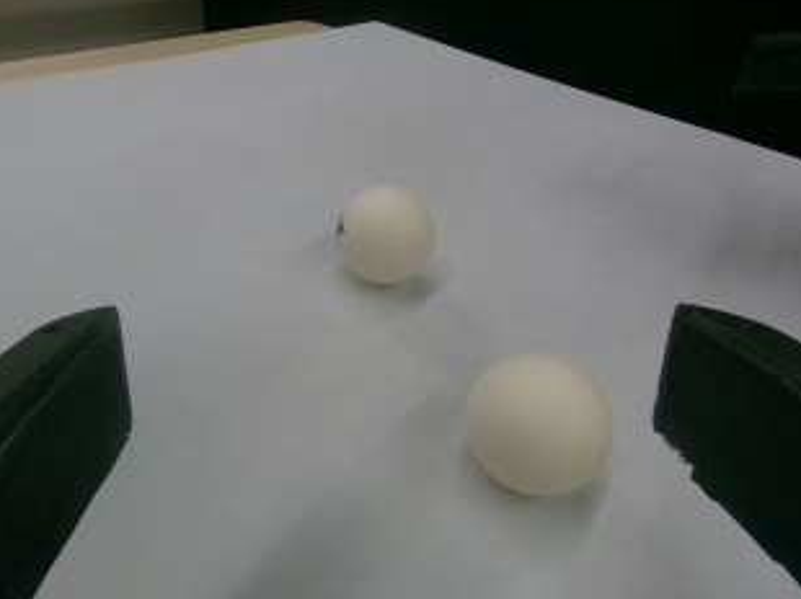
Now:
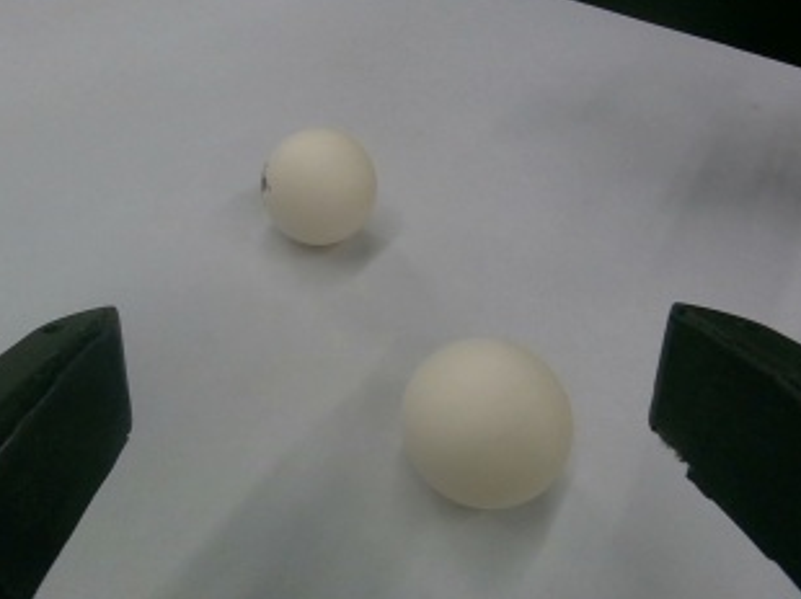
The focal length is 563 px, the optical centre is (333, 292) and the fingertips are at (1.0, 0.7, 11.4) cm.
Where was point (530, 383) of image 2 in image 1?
[580, 387]
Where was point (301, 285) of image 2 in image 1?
[365, 316]
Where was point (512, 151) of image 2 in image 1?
[550, 216]
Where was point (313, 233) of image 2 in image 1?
[381, 272]
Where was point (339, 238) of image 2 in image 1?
[401, 278]
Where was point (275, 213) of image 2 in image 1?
[348, 253]
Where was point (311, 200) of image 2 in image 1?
[382, 242]
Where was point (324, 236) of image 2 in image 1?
[389, 275]
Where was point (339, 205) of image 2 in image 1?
[405, 249]
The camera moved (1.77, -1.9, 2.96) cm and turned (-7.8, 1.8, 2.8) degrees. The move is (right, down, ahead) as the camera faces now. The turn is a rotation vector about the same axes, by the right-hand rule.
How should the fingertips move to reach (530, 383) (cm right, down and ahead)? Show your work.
Same point in image 1: (580, 387)
Lens distortion: small
With the camera's turn undone = (580, 387) rotated by (7.8, -1.8, -2.8) degrees = (559, 297)
Disparity in y = 297 − 383 = -86 px
Pixels from centre = 297 − 292 = 5 px
Depth = (focal length × move down − pixels from centre × move ahead) ÷ disparity = (563 × (-1.9) − 5 × 2.96) ÷ (-86) = (-1069.7 − 14.8) ÷ (-86) = -1084.5 ÷ (-86) = 12.6 cm
Right of the camera = (x − centre x) × depth ÷ focal length = (530 − 333) × 12.6 ÷ 563 = 4.4 cm
Down from the camera = (y − centre y) × depth ÷ focal length = (383 − 292) × 12.6 ÷ 563 = 2.0 cm
Offset = (right, down, depth) − fingertips = (4.4, 2.0, 12.6) − (1.0, 0.7, 11.4) = (3.4, 1.3, 1.2) cm
Would the fingertips close on that exact spot? maybe
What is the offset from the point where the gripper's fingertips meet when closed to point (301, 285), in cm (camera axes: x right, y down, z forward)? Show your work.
Same point in image 1: (365, 316)
Lens distortion: small
With the camera's turn undone = (365, 316) rotated by (7.8, -1.8, -2.8) degrees = (347, 238)
Disparity in y = 238 − 285 = -47 px
Pixels from centre = 238 − 292 = -54 px
Depth = (focal length × move down − pixels from centre × move ahead) ÷ disparity = (563 × (-1.9) − (-54) × 2.96) ÷ (-47) = (-1069.7 − (-159.84)) ÷ (-47) = -909.86 ÷ (-47) = 19.4 cm
Right of the camera = (x − centre x) × depth ÷ focal length = (301 − 333) × 19.4 ÷ 563 = -1.1 cm
Down from the camera = (y − centre y) × depth ÷ focal length = (285 − 292) × 19.4 ÷ 563 = -0.2 cm
Offset = (right, down, depth) − fingertips = (-1.1, -0.2, 19.4) − (1.0, 0.7, 11.4) = (-2.1, -0.9, 8.0) cm
Would the fingertips close on that exact spot? no
